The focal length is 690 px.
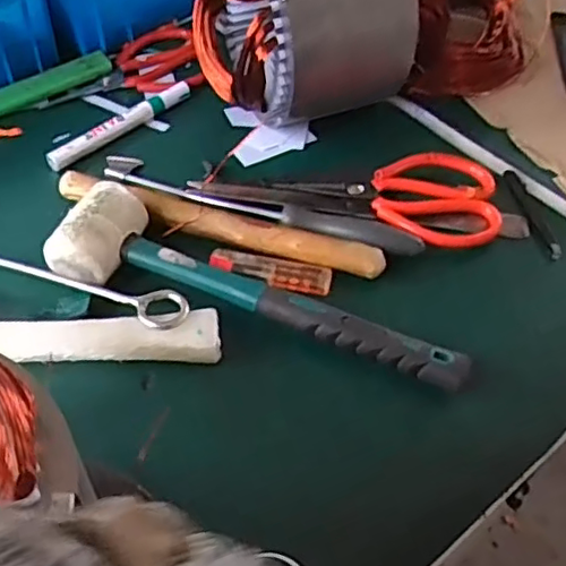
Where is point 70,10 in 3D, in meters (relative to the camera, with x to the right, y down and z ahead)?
(-0.184, -0.234, 0.609)

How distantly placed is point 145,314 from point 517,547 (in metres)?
0.890

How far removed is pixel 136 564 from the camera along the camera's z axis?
0.179m

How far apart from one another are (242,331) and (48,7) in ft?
1.156

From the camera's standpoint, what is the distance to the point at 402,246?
19.61 inches

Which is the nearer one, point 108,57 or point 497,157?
point 497,157

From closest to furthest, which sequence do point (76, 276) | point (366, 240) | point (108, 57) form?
point (76, 276) → point (366, 240) → point (108, 57)

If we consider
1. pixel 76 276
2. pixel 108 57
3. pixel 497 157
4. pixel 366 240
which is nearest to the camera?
pixel 76 276

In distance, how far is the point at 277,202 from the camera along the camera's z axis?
52.1 centimetres

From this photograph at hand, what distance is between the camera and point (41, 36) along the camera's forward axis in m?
0.611

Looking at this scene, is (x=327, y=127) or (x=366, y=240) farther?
(x=327, y=127)

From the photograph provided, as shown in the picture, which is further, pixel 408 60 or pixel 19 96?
pixel 19 96

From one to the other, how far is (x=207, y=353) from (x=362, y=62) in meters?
0.254

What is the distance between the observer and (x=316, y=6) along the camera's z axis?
0.484m

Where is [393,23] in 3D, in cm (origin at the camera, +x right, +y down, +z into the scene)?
(7.8, -18.4, 51.1)

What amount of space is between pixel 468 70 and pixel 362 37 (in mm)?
175

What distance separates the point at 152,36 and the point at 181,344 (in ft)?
1.200

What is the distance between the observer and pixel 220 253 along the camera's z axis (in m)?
0.497

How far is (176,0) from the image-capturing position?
0.659 meters

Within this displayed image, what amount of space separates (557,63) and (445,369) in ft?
1.170

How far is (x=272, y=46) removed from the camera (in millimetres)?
512

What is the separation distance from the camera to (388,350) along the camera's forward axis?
43.6cm

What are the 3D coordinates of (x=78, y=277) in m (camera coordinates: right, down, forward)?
(-0.135, -0.003, 0.455)
